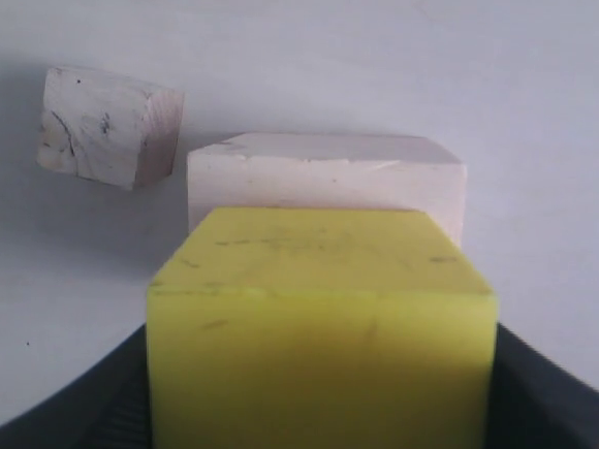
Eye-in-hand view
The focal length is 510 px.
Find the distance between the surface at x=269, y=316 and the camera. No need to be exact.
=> Roughly 8 centimetres
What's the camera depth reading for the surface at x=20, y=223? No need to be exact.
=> Roughly 26 centimetres
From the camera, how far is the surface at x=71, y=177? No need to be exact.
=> Roughly 25 centimetres
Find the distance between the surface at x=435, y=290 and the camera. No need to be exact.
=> Roughly 8 centimetres
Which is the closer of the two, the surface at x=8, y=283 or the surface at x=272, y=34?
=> The surface at x=272, y=34
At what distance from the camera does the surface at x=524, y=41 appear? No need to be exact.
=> Roughly 20 centimetres
